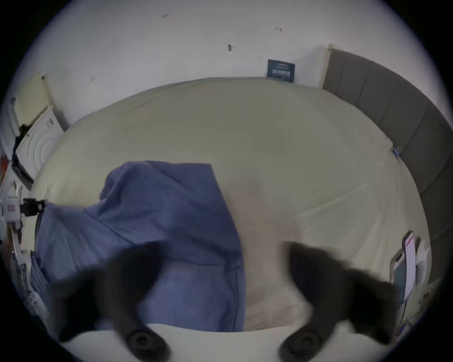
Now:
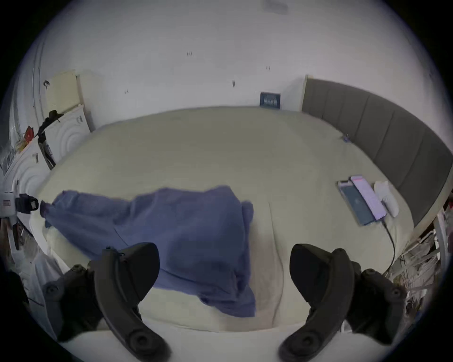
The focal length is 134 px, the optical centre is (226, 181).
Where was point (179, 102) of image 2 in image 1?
[156, 79]
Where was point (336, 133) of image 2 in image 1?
[383, 138]
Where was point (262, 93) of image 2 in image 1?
[270, 61]
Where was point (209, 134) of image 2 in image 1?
[180, 146]
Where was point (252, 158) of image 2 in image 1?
[280, 252]
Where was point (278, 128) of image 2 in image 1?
[314, 124]
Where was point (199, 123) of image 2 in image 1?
[171, 115]
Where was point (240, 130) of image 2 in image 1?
[246, 133]
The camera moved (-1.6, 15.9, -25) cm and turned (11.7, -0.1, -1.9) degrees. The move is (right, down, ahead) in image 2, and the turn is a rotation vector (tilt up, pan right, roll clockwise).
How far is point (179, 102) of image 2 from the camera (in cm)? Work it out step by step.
Same point in image 1: (156, 79)
Lens distortion: too large to triangulate
Depth ~ 95.3 cm
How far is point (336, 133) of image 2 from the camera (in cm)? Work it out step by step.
Same point in image 1: (383, 138)
Lens distortion: too large to triangulate
Depth ~ 48.6 cm
